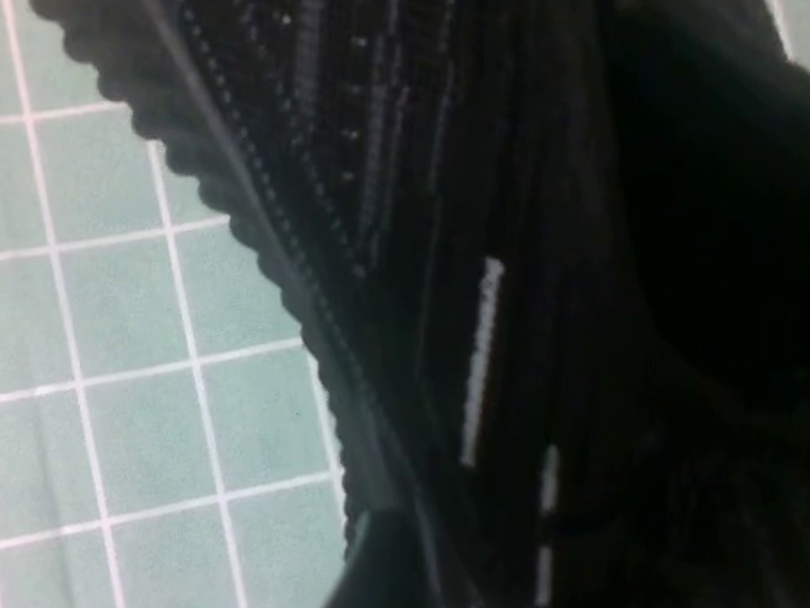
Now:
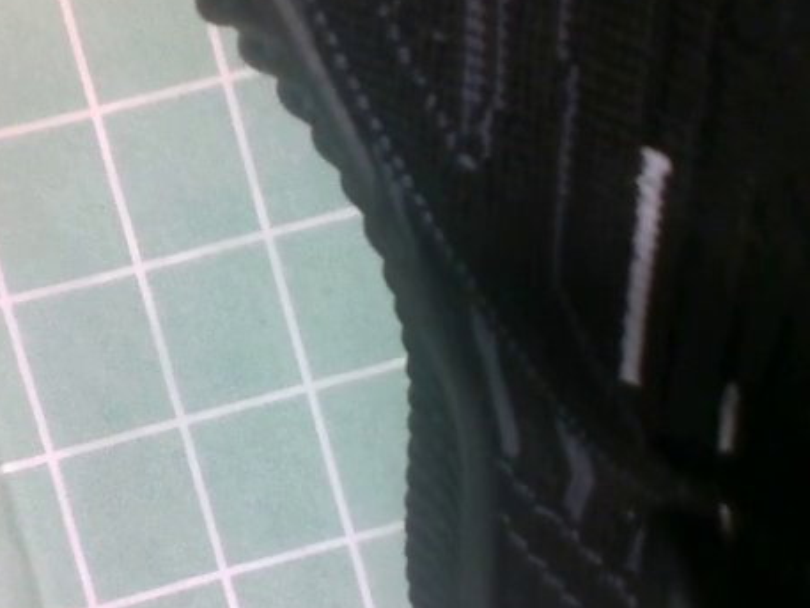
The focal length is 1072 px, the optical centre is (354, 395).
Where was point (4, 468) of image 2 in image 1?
[63, 530]
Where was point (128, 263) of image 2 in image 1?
[186, 357]
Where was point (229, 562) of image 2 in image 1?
out of view
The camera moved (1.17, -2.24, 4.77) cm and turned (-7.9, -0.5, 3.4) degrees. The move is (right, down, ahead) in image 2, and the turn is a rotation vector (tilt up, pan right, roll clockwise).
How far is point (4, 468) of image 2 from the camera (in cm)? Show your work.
Same point in image 1: (63, 530)
Lens distortion: small
Corrected for the turn = (63, 530) rotated by (7.9, 0.5, -3.4) degrees = (80, 398)
Shift in x = 80 − 4 = 76 px
Pixels from centre = 80 − 354 = -274 px
Depth = (focal length × move right − pixels from centre × move ahead) / shift = (1072 × 1.17 − (-274) × 4.77) / 76 = (1254.24 − (-1306.98)) / 76 = 2561.22 / 76 = 33.7 cm
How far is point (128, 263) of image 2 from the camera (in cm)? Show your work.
Same point in image 1: (186, 357)
Lens distortion: small
Corrected for the turn = (186, 357) rotated by (7.9, 0.5, -3.4) degrees = (187, 218)
Shift in x = 187 − 128 = 59 px
Pixels from centre = 187 − 354 = -167 px
Depth = (focal length × move right − pixels from centre × move ahead) / shift = (1072 × 1.17 − (-167) × 4.77) / 59 = (1254.24 − (-796.59)) / 59 = 2050.83 / 59 = 34.8 cm
